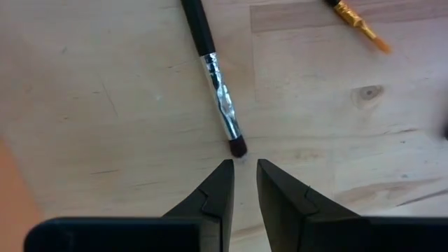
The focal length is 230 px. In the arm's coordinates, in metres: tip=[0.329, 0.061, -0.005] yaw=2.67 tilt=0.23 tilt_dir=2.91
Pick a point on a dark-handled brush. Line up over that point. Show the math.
Dark-handled brush: pixel (232, 133)
Where the gripper would land: (241, 159)
Gap right in the image ≈ -0.005 m
Gap up in the image ≈ 0.016 m
Image right, in the arm's axes = (cos(yaw), sin(yaw)) = (cos(2.67), sin(2.67)) = (-0.891, 0.454)
Image up, in the arm's axes = (-sin(yaw), cos(yaw)) = (-0.454, -0.891)
Move = gap right × image right + gap up × image up = -0.005 × (-0.891, 0.454) + 0.016 × (-0.454, -0.891) = (-0.003, -0.017) m
Target = tip + move = (0.329, 0.061) + (-0.003, -0.017) = (0.326, 0.044) m
Length of the move = √((-0.003)² + (-0.017)²) = 0.017 m
Lined up before the move (within 0.02 m)? 0.017 < 0.02, so yes
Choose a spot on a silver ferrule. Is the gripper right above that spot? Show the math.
Silver ferrule: pixel (208, 59)
Where the gripper would land: (241, 159)
Gap right in the image ≈ -0.016 m
Gap up in the image ≈ 0.050 m
Image right, in the arm's axes = (cos(yaw), sin(yaw)) = (cos(2.67), sin(2.67)) = (-0.891, 0.454)
Image up, in the arm's axes = (-sin(yaw), cos(yaw)) = (-0.454, -0.891)
Move = gap right × image right + gap up × image up = -0.016 × (-0.891, 0.454) + 0.050 × (-0.454, -0.891) = (-0.008, -0.052) m
Target = tip + move = (0.329, 0.061) + (-0.008, -0.052) = (0.321, 0.009) m
Length of the move = √((-0.008)² + (-0.052)²) = 0.053 m
Lined up (within 0.02 m)? 0.053 ≥ 0.02, so no
